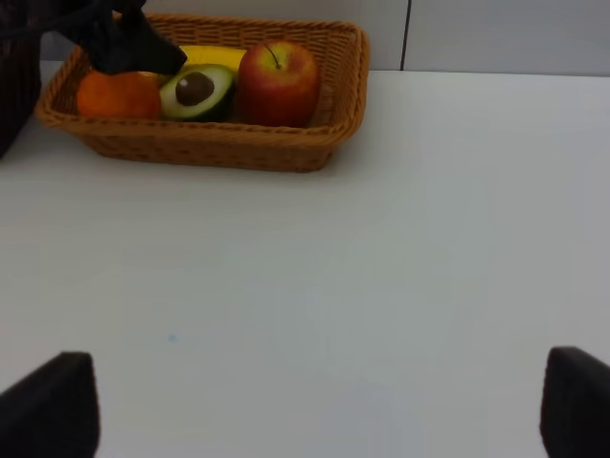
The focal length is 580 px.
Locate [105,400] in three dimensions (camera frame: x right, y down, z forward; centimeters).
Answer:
(-14.1, 11.9, 41.0)

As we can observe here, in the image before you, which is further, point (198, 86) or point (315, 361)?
point (198, 86)

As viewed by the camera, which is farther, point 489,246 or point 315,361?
point 489,246

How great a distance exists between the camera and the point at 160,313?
0.459 m

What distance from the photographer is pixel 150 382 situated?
0.420m

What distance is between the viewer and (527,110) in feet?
2.142

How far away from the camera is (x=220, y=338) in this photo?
44.6 cm

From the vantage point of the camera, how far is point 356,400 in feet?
1.360

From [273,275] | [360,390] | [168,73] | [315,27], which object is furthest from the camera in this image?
[315,27]

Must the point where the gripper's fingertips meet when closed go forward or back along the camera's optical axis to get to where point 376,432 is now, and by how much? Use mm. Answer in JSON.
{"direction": "forward", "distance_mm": 279}

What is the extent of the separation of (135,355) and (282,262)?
0.139m

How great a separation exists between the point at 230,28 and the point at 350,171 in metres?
0.222

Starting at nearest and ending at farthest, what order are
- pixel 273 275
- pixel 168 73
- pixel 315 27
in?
pixel 273 275 < pixel 168 73 < pixel 315 27

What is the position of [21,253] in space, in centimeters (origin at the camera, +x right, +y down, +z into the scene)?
(-24.2, 1.9, 49.6)

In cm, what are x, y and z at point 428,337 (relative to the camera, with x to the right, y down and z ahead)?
(9.4, 8.3, 45.1)

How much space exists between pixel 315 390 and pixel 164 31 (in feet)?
1.478

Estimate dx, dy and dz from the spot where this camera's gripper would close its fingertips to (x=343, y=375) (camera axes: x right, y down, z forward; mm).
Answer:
(24, 77, 307)

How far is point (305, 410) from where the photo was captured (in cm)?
40.9

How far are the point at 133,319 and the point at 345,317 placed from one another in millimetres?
166

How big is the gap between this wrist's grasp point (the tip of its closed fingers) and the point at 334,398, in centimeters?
30.9

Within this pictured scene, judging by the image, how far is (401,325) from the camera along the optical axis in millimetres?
458

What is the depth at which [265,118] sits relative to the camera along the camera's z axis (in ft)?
1.870

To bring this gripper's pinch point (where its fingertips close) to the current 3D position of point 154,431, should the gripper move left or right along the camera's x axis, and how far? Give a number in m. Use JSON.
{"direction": "left", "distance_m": 0.105}

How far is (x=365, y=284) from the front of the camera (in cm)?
48.3

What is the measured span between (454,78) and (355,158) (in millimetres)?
193

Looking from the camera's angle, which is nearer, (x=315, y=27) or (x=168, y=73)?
(x=168, y=73)

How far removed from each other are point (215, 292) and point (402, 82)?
35.9 cm
